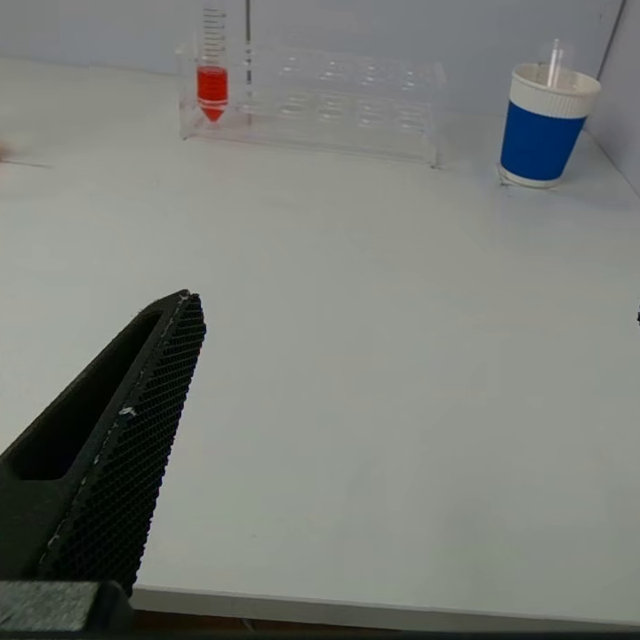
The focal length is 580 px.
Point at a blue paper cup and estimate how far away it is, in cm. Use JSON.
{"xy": [548, 109], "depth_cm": 47.6}
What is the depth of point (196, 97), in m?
0.512
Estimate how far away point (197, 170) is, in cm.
47.5
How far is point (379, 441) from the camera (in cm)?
27.2
